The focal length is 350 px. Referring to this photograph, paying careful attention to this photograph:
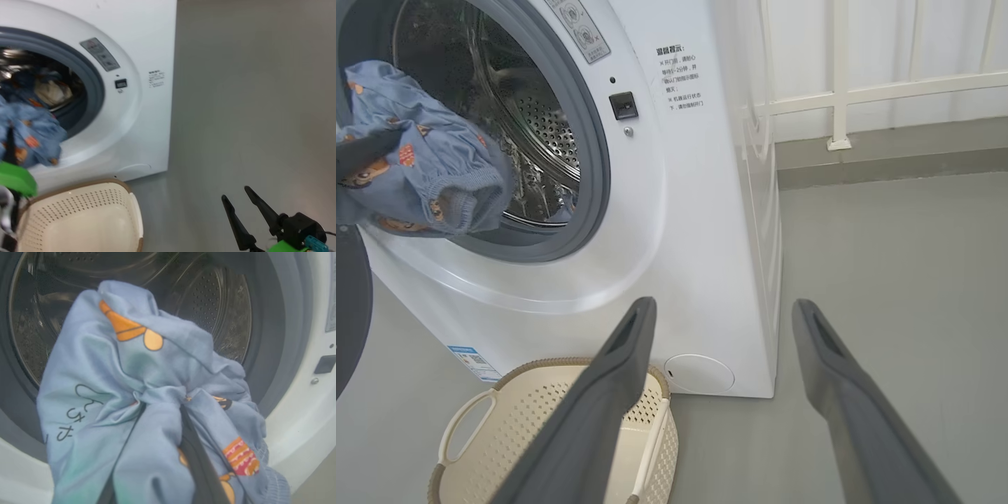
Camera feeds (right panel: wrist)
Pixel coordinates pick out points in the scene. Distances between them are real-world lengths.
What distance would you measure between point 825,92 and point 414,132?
3.327 ft

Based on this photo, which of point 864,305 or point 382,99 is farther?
point 864,305

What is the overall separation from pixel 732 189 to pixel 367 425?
862 mm

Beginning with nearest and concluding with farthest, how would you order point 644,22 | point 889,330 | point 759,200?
point 644,22 < point 759,200 < point 889,330

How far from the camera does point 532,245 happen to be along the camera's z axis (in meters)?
0.458

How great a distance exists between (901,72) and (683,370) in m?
1.014

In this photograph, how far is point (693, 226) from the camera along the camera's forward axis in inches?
13.60

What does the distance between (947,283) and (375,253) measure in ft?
3.064

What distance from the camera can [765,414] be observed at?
1.589 ft

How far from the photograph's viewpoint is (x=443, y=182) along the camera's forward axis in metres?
0.298

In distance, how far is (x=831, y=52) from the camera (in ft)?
2.970

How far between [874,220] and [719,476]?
2.279 feet

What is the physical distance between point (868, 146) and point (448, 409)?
1.231m

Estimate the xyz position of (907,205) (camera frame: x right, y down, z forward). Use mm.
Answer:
(613, -122, 822)

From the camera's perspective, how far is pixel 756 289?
376mm

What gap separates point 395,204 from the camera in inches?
11.92

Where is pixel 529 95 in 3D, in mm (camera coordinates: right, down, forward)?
(-265, -291, 667)

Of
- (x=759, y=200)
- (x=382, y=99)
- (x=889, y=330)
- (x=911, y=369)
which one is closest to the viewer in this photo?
(x=382, y=99)

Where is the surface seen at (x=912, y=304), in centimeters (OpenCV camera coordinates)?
(43.0, 9.5, 56.4)

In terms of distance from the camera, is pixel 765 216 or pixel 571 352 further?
pixel 571 352

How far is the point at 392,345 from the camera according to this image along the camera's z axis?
36.29 inches

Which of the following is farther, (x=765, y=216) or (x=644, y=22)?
(x=765, y=216)

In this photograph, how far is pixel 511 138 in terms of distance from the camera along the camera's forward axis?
68.5 centimetres
